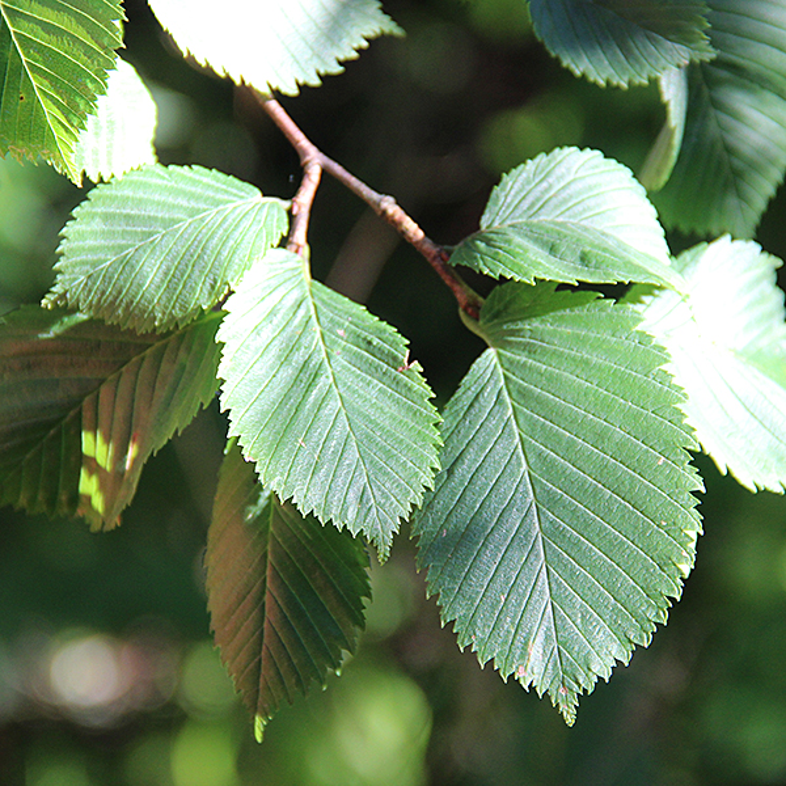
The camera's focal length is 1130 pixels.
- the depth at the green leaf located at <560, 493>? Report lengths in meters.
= 0.219
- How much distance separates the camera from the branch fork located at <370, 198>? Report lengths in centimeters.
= 24.5
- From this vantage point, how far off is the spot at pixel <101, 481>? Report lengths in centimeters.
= 25.6
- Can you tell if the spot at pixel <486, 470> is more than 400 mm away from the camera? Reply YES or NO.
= NO
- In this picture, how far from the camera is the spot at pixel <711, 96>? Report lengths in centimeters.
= 32.0
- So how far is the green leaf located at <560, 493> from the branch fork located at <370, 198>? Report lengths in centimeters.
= 7.7
